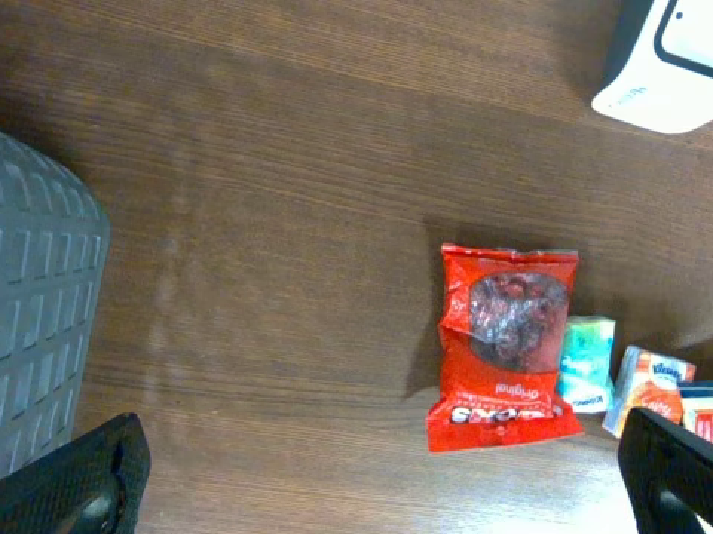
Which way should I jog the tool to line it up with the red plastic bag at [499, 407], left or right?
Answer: right
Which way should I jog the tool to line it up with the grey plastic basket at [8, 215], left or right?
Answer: left
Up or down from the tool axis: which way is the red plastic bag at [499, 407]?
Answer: down
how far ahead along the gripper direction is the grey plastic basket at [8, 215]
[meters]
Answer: around 0.124m
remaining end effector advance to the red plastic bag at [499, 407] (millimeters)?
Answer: around 212mm
